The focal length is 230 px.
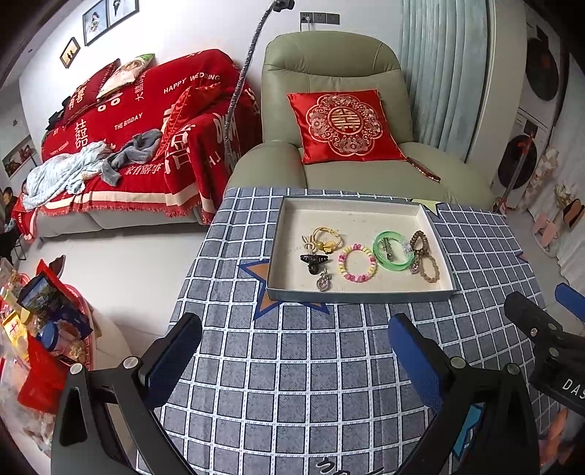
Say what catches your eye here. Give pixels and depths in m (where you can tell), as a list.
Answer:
- green bangle (391, 250)
- tray (360, 294): 0.292 m
- bead bracelet (357, 263)
- black clip (313, 260): 0.348 m

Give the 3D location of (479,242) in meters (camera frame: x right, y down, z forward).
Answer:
(0.414, -0.018, 0.381)

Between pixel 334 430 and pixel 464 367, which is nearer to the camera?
pixel 464 367

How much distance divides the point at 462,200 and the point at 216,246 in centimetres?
75.3

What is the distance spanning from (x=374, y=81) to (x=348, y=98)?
261 millimetres

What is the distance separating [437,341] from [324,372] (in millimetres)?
173

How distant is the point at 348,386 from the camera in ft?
0.785

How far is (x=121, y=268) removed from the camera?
104.5 cm

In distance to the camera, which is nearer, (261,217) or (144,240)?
(261,217)

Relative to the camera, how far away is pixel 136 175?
2.767 ft

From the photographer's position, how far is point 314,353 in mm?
271

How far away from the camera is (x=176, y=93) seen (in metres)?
1.006

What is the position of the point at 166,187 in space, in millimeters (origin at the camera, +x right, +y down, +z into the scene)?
(-539, -261, 814)

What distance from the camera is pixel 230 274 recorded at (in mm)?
359

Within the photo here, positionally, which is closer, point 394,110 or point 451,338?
point 451,338

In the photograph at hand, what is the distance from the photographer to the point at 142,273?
1.023 metres

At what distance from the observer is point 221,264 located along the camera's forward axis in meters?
0.374

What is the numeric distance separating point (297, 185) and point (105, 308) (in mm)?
1185
